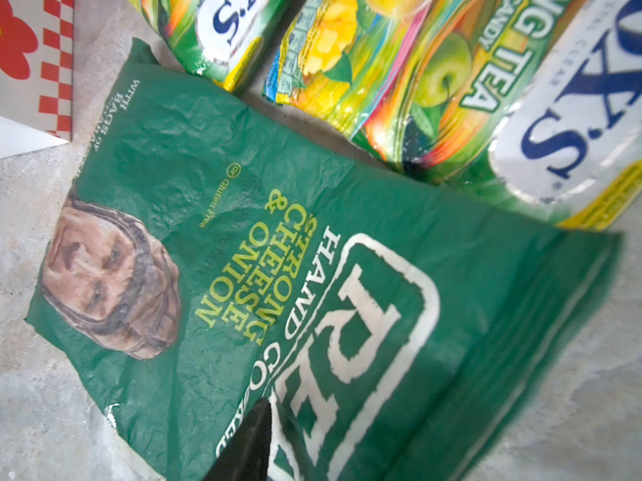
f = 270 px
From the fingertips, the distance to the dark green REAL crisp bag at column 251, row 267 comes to 0.070 meters.
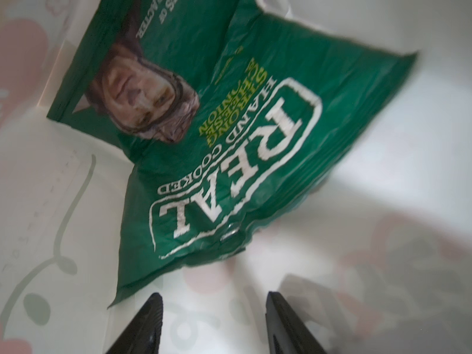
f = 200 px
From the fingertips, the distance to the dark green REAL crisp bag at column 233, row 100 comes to 0.127 meters.
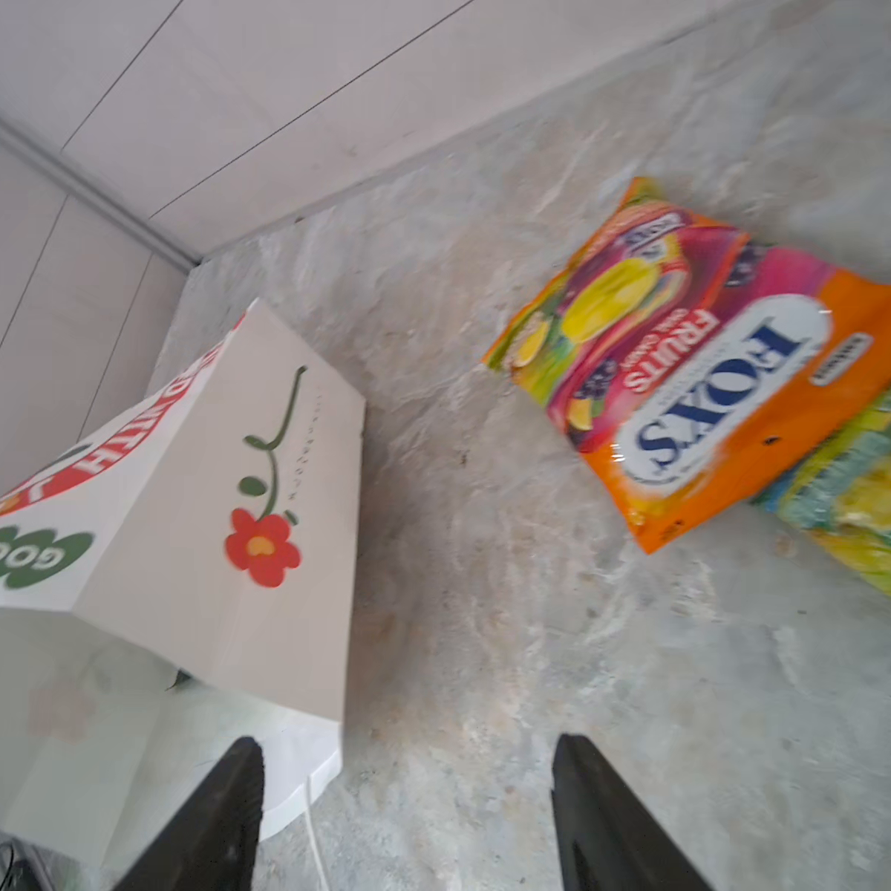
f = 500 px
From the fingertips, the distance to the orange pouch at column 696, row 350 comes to 0.217 meters.
